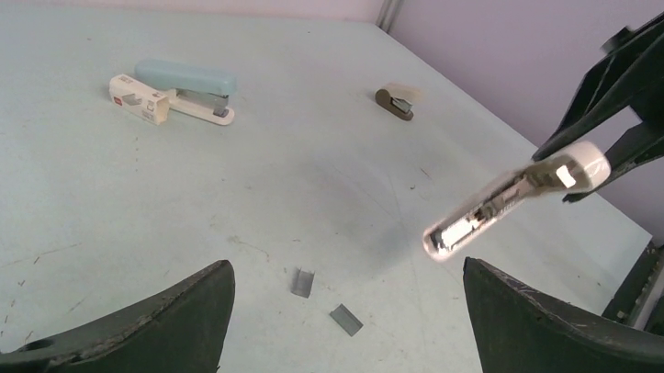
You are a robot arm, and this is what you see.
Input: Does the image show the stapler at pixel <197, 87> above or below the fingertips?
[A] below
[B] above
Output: [B]
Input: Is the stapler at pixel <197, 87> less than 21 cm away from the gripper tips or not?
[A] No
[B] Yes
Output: [A]
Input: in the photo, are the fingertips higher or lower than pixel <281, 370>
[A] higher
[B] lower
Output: [A]
